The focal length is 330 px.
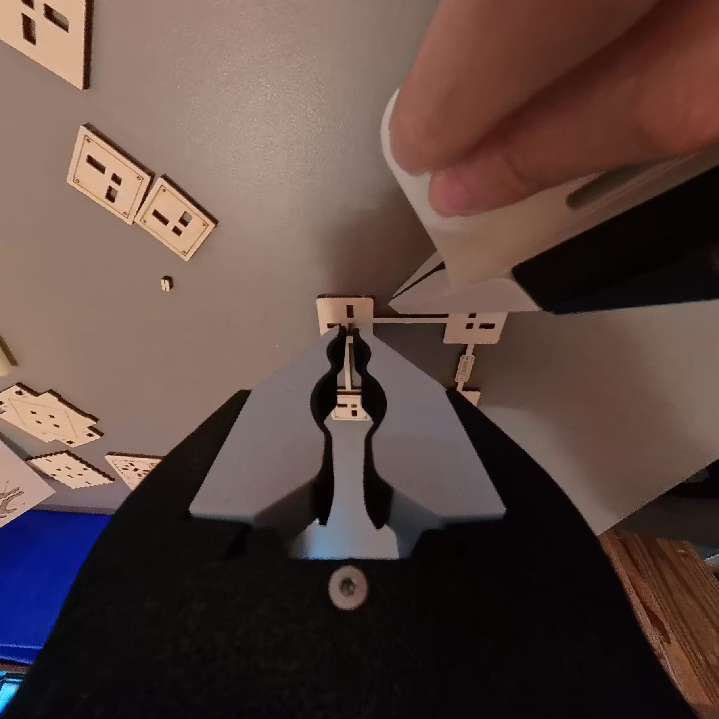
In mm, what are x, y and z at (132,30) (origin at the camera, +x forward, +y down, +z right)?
(91, -92, -64)

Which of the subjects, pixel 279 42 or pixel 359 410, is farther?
pixel 359 410

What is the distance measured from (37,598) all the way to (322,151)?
15.64 inches

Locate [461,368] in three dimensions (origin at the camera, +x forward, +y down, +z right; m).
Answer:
(0.169, 0.005, 0.053)

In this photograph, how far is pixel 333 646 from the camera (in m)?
0.043

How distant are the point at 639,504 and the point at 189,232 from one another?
35.8 cm

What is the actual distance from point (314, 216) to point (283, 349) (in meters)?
0.069

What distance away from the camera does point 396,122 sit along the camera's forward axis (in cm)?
6.2

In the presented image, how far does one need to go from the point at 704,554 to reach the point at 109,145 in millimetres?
3599

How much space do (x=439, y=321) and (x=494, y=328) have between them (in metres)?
0.025

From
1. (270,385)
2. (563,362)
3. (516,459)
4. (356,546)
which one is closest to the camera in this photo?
(516,459)

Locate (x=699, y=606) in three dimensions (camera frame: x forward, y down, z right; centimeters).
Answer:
(58.7, 44.2, 60.7)

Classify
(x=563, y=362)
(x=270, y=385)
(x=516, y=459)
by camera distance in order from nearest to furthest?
(x=516, y=459), (x=270, y=385), (x=563, y=362)

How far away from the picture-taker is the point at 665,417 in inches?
7.52

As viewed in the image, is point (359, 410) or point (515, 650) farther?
point (359, 410)

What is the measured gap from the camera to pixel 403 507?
0.225 feet

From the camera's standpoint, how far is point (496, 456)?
0.252 feet

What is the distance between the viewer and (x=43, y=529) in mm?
304

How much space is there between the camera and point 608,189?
0.217 ft

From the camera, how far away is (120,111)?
4.07 inches

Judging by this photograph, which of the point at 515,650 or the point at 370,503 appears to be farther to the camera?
the point at 370,503

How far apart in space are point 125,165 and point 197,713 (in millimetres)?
145

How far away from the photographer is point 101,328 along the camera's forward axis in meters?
0.162
